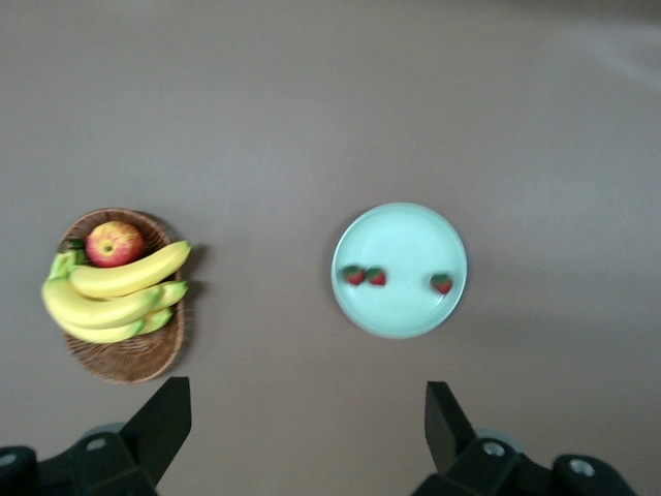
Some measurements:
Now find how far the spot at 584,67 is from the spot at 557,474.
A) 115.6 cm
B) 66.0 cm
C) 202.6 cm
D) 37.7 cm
B
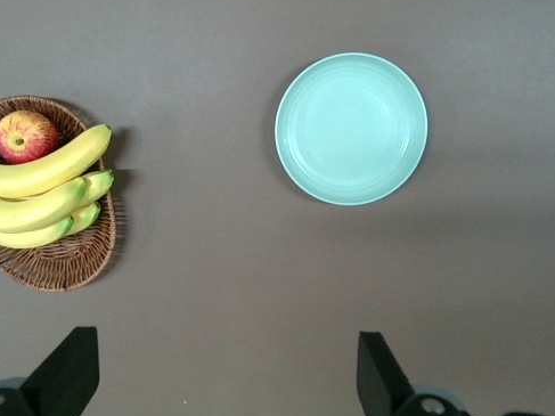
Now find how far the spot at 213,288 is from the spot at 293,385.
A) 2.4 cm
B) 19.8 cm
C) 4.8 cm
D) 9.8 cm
B
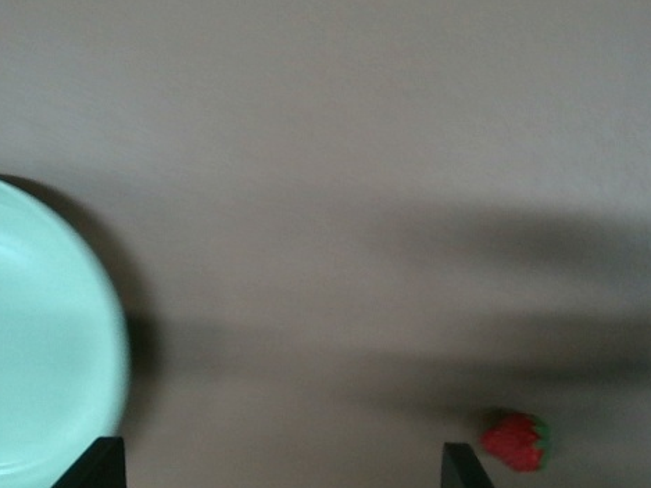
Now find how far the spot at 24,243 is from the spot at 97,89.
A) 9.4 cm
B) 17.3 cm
A
